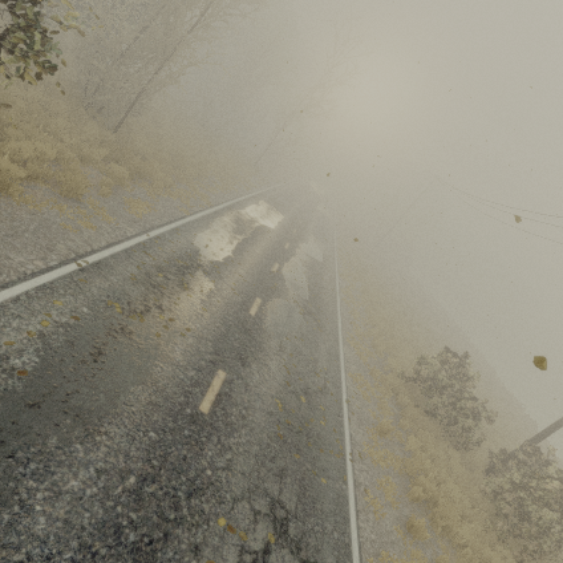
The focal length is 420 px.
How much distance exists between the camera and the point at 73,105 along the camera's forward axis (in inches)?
684

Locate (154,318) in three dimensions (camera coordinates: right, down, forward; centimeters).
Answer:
(-257, 77, 928)

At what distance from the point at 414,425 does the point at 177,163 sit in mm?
15663

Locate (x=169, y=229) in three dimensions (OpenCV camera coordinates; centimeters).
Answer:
(-346, -165, 1411)

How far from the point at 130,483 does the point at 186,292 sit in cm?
586

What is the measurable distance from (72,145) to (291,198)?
25.9 meters

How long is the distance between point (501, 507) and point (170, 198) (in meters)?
15.7

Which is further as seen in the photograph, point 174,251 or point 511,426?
point 511,426

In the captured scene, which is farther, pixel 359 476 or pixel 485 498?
pixel 485 498

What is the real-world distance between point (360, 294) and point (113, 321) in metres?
20.5

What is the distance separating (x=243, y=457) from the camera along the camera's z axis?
7.45 m

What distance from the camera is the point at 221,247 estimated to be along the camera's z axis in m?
15.7

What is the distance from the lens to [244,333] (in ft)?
36.9

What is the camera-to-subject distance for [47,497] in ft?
16.5

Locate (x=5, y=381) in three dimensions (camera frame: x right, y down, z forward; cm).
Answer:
(-349, 130, 598)

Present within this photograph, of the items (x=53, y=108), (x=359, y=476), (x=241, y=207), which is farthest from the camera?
(x=241, y=207)

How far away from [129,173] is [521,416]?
30.8 metres

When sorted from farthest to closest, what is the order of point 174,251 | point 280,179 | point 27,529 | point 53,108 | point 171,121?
1. point 280,179
2. point 171,121
3. point 53,108
4. point 174,251
5. point 27,529

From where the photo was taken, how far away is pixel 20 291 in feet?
25.0

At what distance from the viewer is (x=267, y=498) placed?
23.0 ft

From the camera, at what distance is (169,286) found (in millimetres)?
10847

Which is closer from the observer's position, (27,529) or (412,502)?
(27,529)
